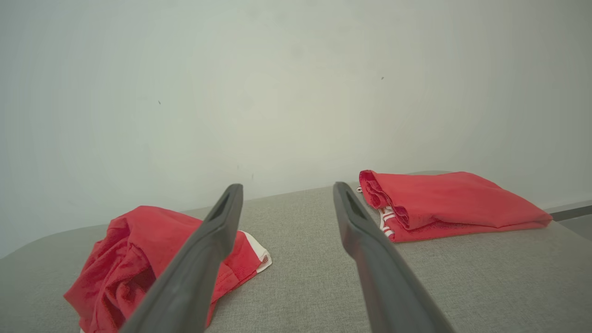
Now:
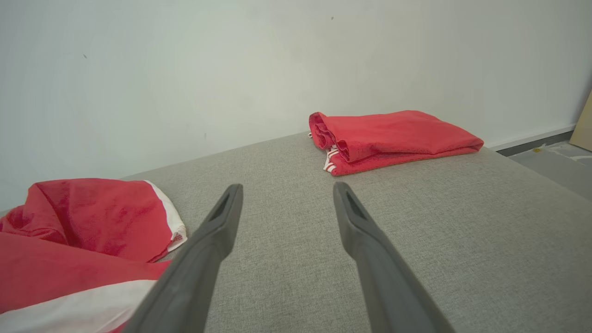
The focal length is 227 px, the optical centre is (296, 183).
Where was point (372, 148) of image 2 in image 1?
[432, 217]
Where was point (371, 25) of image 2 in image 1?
[420, 85]
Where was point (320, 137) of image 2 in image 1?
[372, 195]
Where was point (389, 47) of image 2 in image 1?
[437, 105]
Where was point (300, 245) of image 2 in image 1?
[361, 321]
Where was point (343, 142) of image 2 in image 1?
[401, 208]
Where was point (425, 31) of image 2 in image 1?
[475, 91]
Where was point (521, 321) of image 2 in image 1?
out of view
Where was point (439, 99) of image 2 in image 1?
[489, 156]
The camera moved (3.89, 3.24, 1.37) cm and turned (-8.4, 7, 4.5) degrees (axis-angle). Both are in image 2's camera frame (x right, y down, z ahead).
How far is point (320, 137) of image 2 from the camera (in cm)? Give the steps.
Match in image 1: (372, 195)
Lens distortion: small
With the camera's turn undone = (372, 195) rotated by (8.4, -7, -4.5) degrees = (342, 157)
Disparity in x = 342 - 320 = 22 px
Pixels from centre = 342 - 296 = 46 px
Depth = (focal length * move right - pixels from centre * move ahead) / disparity = (227 * 3.89 - 46 * 1.37) / 22 = (883.03 - 63.02) / 22 = 820.01 / 22 = 37.3 cm
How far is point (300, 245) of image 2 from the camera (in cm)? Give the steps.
Match in image 1: (361, 321)
Lens distortion: small
With the camera's turn undone = (361, 321) rotated by (8.4, -7, -4.5) degrees = (337, 272)
Disparity in x = 337 - 300 = 37 px
Pixels from centre = 337 - 296 = 41 px
Depth = (focal length * move right - pixels from centre * move ahead) / disparity = (227 * 3.89 - 41 * 1.37) / 37 = (883.03 - 56.17) / 37 = 826.86 / 37 = 22.3 cm
